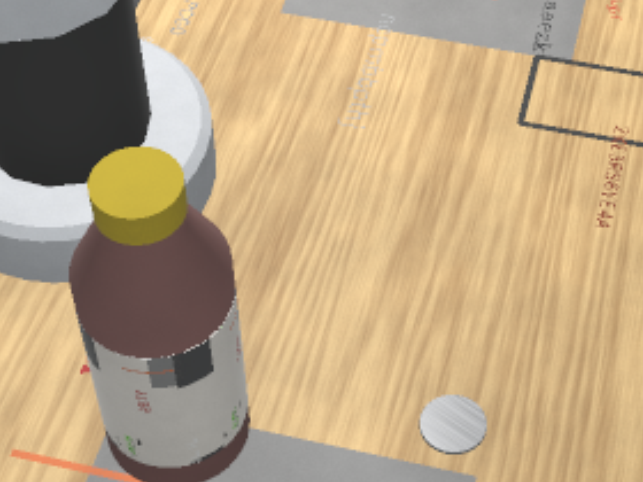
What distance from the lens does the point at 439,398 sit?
59.5cm

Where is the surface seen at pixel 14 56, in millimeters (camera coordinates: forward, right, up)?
(566, -112, 68)

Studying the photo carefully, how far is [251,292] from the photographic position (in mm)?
631

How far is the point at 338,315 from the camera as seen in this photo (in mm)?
623

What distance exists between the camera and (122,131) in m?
0.618

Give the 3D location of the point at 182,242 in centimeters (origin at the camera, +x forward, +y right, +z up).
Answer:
(49.2, -4.4, 0.0)

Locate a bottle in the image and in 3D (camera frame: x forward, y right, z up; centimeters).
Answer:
(159, 322), at (49.7, -5.2, -2.6)

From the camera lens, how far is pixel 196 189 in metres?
0.639

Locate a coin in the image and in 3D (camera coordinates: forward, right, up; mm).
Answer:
(453, 425), at (587, 50, -70)

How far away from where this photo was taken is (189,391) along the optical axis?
1.734 ft

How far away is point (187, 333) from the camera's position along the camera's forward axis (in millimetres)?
504

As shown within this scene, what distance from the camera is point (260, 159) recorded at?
0.677m
